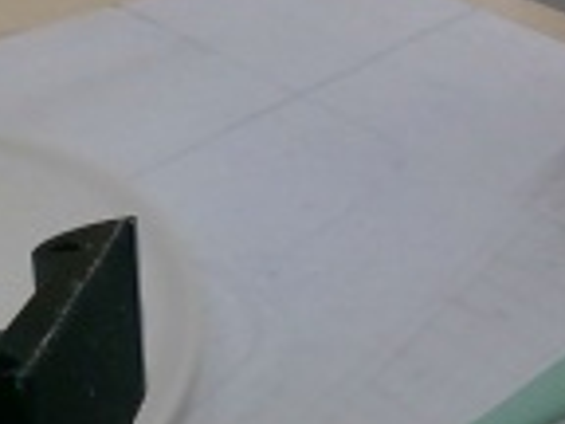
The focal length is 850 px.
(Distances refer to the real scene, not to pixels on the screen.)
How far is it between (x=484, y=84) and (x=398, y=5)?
0.103 metres

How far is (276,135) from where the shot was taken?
1.272 ft

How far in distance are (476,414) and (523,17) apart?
40.7 cm

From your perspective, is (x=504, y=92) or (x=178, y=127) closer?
(x=178, y=127)

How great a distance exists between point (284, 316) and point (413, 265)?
0.203 ft

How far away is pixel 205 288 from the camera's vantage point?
0.972 feet

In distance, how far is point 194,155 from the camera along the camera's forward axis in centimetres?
36.5

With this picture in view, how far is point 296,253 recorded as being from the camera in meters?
0.320

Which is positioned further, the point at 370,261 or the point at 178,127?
the point at 178,127

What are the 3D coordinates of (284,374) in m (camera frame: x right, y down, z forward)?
(0.001, 0.052, 0.268)

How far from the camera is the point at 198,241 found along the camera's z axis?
317 millimetres

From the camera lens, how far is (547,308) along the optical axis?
0.316 m

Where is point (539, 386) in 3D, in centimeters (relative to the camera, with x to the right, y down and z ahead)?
(8.6, 5.8, 28.0)

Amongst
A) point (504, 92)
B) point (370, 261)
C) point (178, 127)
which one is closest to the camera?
point (370, 261)

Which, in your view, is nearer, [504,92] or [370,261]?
[370,261]

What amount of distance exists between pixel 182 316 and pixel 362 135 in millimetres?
163

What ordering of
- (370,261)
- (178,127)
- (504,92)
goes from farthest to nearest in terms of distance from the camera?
1. (504,92)
2. (178,127)
3. (370,261)

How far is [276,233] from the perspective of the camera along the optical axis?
1.079 ft

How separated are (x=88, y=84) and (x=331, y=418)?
0.217 m

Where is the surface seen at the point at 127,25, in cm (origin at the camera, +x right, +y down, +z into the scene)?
(-8.2, -9.9, 45.8)

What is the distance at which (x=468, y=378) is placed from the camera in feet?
0.914

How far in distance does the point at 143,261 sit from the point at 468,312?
11.7cm

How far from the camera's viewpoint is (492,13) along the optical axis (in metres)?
0.554
